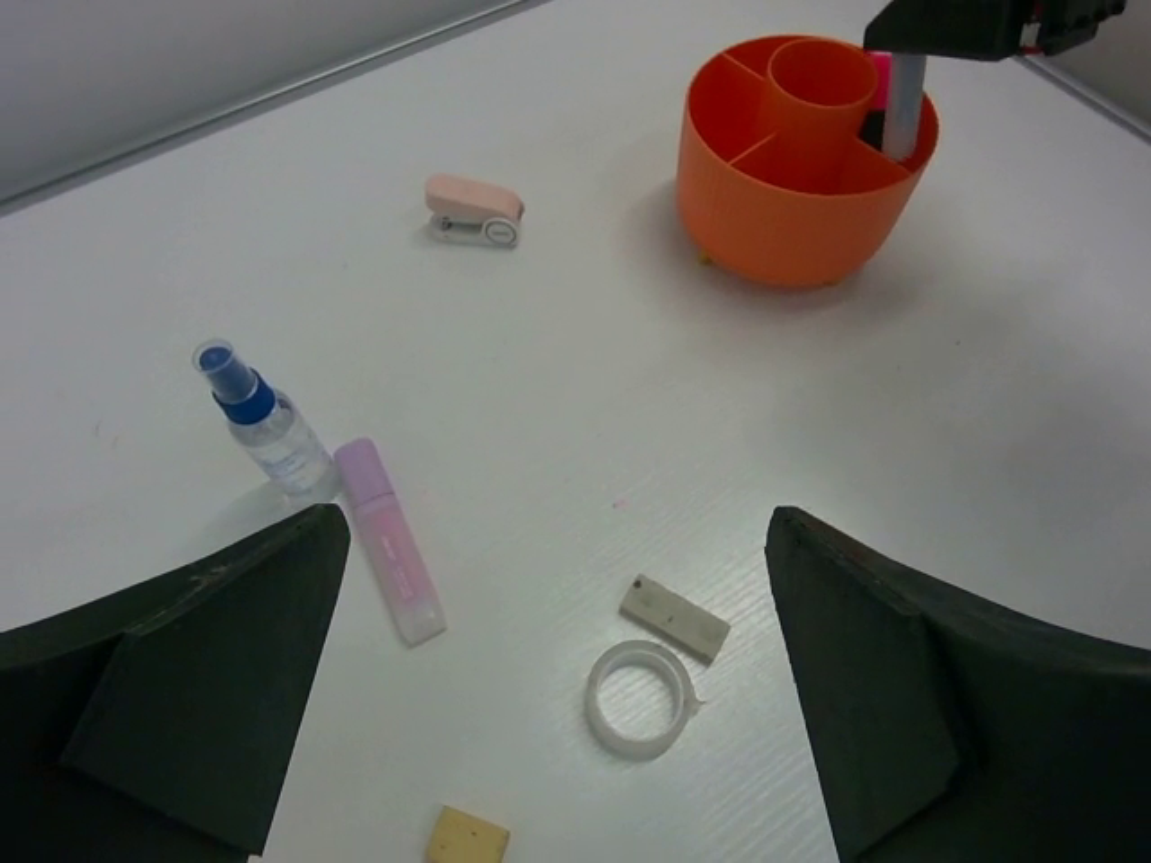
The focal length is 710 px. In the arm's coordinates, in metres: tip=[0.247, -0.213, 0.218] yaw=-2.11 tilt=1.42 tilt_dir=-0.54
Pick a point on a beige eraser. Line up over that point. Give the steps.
Beige eraser: pixel (464, 836)
Spot straight below the gripper: (573, 706)
Error right in the image ≈ -0.048 m
Error up in the image ≈ -0.056 m
Image right, in the arm's axes = (cos(yaw), sin(yaw)) = (cos(-2.11), sin(-2.11)) = (-0.513, -0.858)
Image up, in the arm's axes = (-sin(yaw), cos(yaw)) = (0.858, -0.513)
Move = error right × image right + error up × image up = -0.048 × (-0.513, -0.858) + (-0.056) × (0.858, -0.513) = (-0.023, 0.070) m
New position = tip + move = (0.247, -0.213) + (-0.023, 0.070) = (0.224, -0.143) m
Distance to move = √((-0.023)² + 0.070²) = 0.074 m
Lined up to begin with (within 0.02 m)? 0.074 ≥ 0.02, so no
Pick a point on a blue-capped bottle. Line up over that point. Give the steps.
Blue-capped bottle: pixel (265, 423)
Spot straight below the gripper: (573, 706)
Error right in the image ≈ -0.139 m
Error up in the image ≈ 0.108 m
Image right, in the arm's axes = (cos(yaw), sin(yaw)) = (cos(-2.11), sin(-2.11)) = (-0.513, -0.858)
Image up, in the arm's axes = (-sin(yaw), cos(yaw)) = (0.858, -0.513)
Move = error right × image right + error up × image up = -0.139 × (-0.513, -0.858) + 0.108 × (0.858, -0.513) = (0.164, 0.064) m
New position = tip + move = (0.247, -0.213) + (0.164, 0.064) = (0.411, -0.149) m
Distance to move = √(0.164² + 0.064²) = 0.176 m
Lined up to begin with (within 0.02 m)? 0.176 ≥ 0.02, so no
